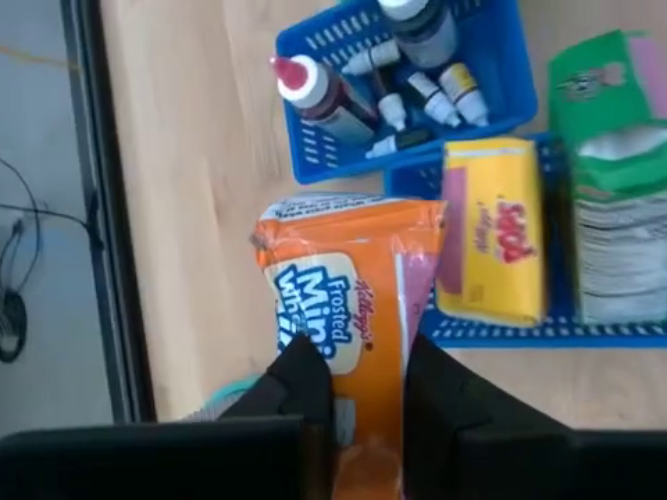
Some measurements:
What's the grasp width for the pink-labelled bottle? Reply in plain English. The width of the pink-labelled bottle is 3.4 centimeters.
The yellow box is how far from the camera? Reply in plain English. The estimated depth of the yellow box from the camera is 17.8 centimeters.
